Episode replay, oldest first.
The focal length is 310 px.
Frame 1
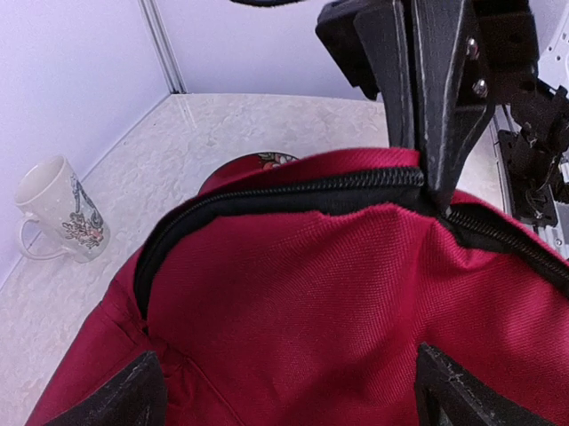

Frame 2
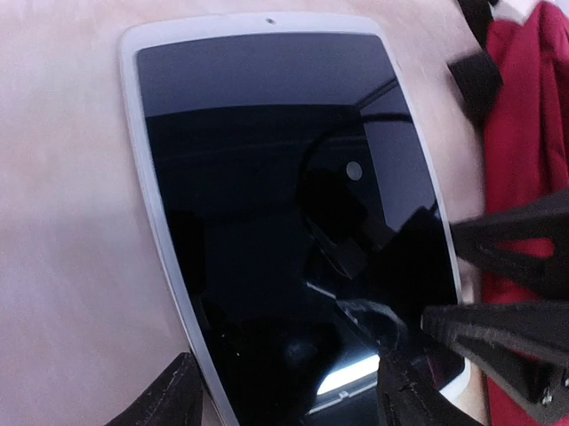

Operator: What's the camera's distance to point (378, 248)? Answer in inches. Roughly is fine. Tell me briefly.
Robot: About 5 inches from the camera.
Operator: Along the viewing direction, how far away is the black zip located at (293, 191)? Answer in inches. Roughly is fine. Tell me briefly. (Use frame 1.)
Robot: 4 inches, roughly.
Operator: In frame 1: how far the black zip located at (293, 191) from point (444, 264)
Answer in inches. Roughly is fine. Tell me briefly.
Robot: Just about 2 inches.
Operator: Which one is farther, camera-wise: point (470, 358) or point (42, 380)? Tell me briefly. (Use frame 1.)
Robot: Probably point (42, 380).
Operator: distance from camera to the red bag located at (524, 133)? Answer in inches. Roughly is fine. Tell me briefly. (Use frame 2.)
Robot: About 5 inches from the camera.
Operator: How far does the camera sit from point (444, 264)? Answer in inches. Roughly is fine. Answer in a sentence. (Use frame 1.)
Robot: It's 4 inches away.
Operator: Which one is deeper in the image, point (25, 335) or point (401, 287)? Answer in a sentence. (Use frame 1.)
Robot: Point (25, 335) is more distant.
